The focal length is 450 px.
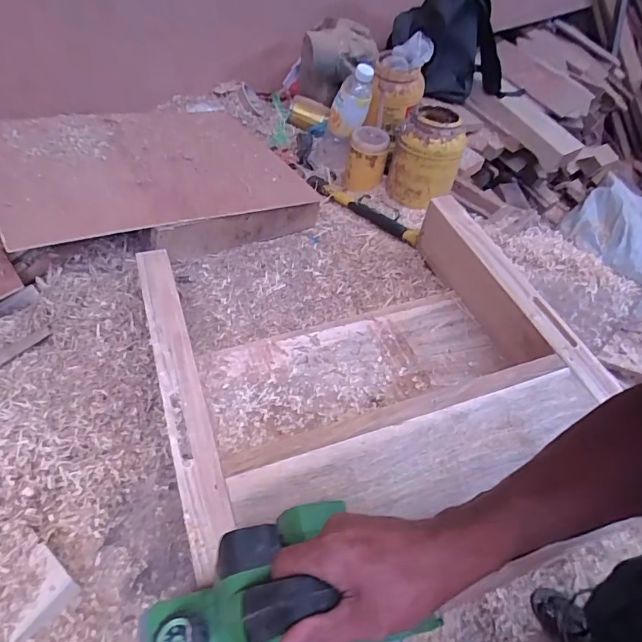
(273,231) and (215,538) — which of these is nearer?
(215,538)

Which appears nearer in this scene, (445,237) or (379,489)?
(379,489)

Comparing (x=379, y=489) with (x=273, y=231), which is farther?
(x=273, y=231)

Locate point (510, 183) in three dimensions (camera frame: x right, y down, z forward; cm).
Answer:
(78.0, -56.6, 186.5)

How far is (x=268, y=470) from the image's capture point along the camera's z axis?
0.529 m

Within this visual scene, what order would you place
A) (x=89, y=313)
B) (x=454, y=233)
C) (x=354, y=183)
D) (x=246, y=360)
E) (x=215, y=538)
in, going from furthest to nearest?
(x=354, y=183) > (x=454, y=233) > (x=246, y=360) > (x=89, y=313) > (x=215, y=538)

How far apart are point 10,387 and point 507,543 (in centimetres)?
61.4

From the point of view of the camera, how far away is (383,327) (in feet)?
2.655

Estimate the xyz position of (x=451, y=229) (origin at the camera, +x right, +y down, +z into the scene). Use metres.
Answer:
(0.248, -0.174, 0.859)

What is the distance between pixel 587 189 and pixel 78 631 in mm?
2186

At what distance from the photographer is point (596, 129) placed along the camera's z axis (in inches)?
83.21

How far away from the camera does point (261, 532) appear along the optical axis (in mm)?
414

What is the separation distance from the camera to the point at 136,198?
76.4cm

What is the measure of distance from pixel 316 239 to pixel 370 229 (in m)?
0.146

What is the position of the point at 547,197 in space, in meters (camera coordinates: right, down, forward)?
(0.903, -0.492, 1.810)

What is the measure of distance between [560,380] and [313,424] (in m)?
0.363

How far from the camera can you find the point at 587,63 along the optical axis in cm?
200.0

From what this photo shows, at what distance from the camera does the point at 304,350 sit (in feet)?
2.524

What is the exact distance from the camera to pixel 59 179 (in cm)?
74.4

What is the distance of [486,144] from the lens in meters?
1.442

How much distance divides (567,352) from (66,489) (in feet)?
2.390

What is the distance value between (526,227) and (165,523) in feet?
3.182

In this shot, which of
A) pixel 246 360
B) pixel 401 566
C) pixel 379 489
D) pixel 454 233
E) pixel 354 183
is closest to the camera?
pixel 401 566
